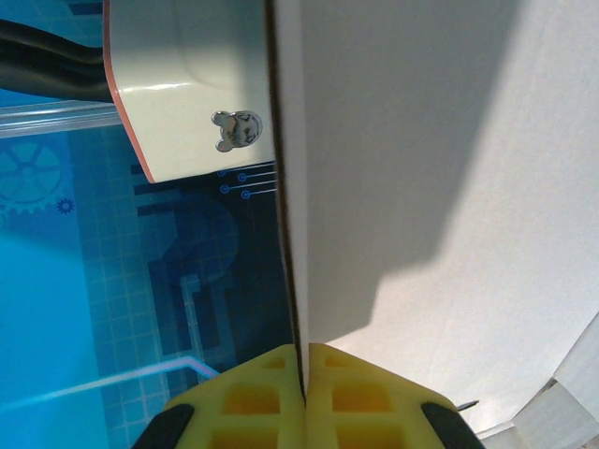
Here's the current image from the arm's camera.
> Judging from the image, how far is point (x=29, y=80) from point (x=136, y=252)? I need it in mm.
440mm.
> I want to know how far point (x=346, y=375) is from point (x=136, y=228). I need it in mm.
697mm.
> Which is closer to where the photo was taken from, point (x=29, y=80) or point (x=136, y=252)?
Point (x=29, y=80).
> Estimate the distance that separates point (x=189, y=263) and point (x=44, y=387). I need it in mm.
313mm.
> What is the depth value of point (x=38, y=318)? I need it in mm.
633mm.
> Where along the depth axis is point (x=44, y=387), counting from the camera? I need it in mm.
614mm.
